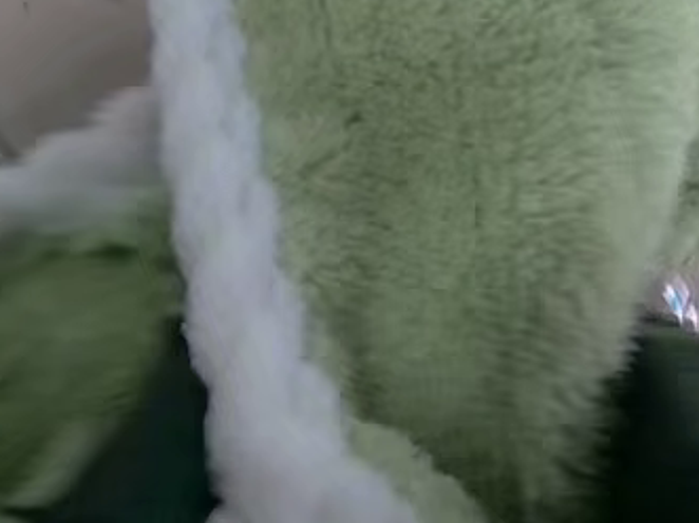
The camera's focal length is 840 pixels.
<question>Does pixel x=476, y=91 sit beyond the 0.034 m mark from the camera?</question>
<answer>yes</answer>
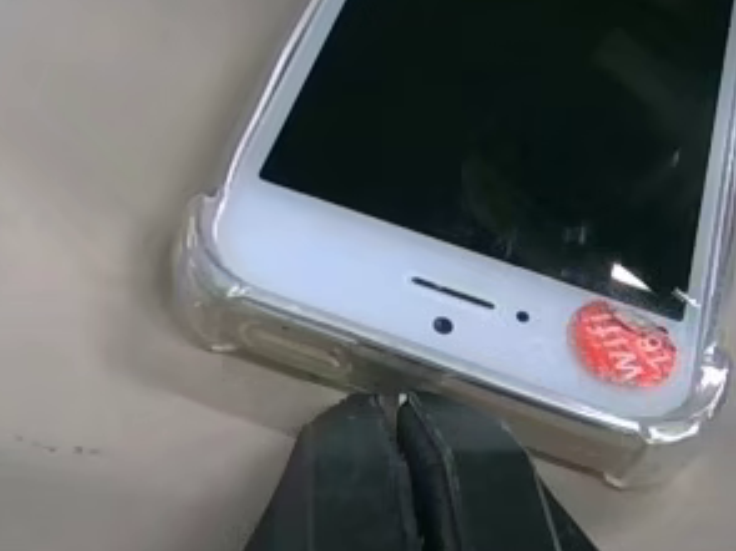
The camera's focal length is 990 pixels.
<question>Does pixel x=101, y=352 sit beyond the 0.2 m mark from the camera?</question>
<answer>no</answer>
